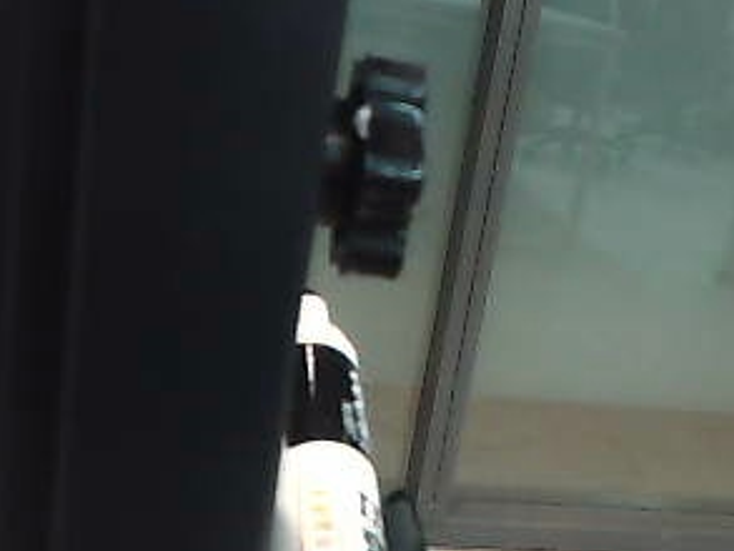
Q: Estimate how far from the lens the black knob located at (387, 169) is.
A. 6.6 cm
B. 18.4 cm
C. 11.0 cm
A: C
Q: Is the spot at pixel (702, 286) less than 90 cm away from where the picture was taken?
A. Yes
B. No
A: B
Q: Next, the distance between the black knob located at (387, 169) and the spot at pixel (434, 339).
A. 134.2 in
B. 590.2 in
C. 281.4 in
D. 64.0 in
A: D
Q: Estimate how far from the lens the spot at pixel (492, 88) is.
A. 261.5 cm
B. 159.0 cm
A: B
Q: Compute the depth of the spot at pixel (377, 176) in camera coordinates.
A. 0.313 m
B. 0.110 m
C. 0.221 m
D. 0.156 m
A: B
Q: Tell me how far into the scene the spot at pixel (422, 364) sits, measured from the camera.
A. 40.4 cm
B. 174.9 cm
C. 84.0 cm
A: B
